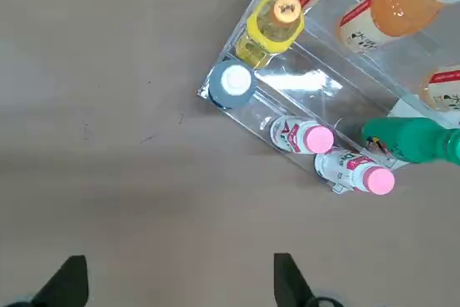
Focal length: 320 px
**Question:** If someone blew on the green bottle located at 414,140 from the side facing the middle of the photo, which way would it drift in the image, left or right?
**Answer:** Right.

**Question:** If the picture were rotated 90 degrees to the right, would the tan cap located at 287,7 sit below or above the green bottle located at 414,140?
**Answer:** Above.

